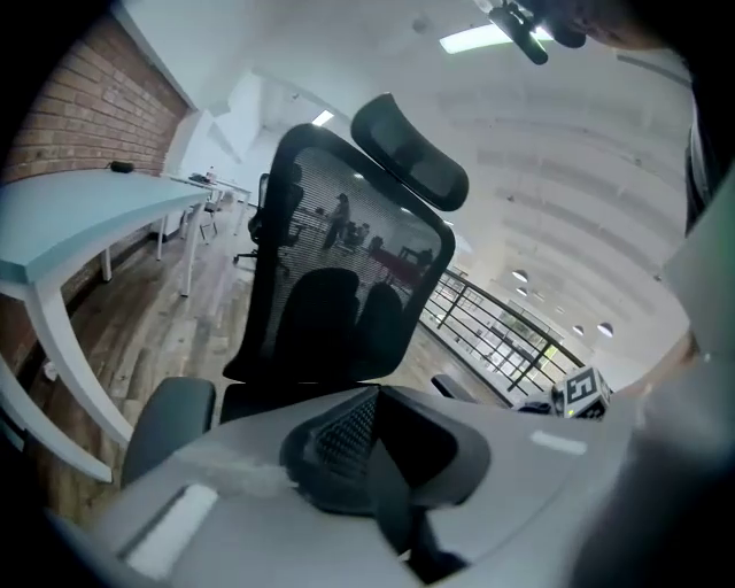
Comparing the spot at <314, 229> and the spot at <434, 356>, the smaller distance from the camera belongs to the spot at <314, 229>.
Comparing the spot at <423, 236> and the spot at <509, 202>, the smaller distance from the camera belongs to the spot at <423, 236>.
Comparing the spot at <461, 202> and the spot at <526, 215>, the smaller distance from the camera belongs to the spot at <461, 202>.
The distance from the camera to the spot at <511, 356> is 2.1 m.
Measured in 3D, the distance from the spot at <511, 356> to the spot at <461, 202> is 2.7 m.
